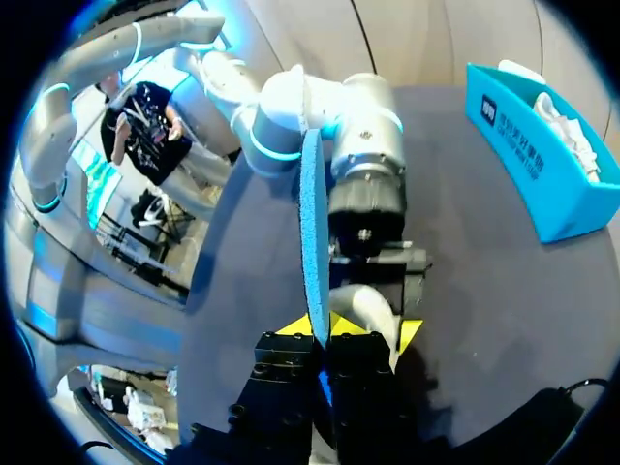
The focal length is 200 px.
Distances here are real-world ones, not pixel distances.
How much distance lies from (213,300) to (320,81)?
1.287 ft

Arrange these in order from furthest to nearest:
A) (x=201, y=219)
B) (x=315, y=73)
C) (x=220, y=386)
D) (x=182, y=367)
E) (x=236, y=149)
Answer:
(x=236, y=149), (x=201, y=219), (x=315, y=73), (x=182, y=367), (x=220, y=386)

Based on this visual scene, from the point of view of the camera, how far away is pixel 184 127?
149.8 centimetres

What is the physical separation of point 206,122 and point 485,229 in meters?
2.436

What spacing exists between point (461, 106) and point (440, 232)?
0.423 meters

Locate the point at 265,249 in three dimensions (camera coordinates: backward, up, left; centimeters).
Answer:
(-33.3, -1.9, 9.7)

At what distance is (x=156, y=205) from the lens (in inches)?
62.42

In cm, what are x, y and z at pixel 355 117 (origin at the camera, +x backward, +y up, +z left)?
(-22.1, 15.1, -3.9)

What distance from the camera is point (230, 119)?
0.941 feet

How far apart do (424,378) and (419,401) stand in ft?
0.100

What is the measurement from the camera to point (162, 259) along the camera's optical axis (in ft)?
5.848

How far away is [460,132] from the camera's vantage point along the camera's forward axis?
0.324m

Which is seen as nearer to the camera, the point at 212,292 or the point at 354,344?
the point at 354,344

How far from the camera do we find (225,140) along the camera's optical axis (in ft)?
6.397

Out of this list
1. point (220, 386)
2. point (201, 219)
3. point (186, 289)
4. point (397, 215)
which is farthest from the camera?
point (201, 219)

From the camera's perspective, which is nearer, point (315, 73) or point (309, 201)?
point (309, 201)

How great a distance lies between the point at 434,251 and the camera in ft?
0.789

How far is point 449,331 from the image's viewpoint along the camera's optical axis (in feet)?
0.612

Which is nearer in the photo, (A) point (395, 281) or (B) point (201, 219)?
(A) point (395, 281)

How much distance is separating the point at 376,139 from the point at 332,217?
0.383 ft

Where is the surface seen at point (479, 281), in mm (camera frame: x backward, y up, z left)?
(-199, -54, -196)

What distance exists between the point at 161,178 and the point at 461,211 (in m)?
1.389

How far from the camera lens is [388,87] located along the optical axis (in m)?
0.247
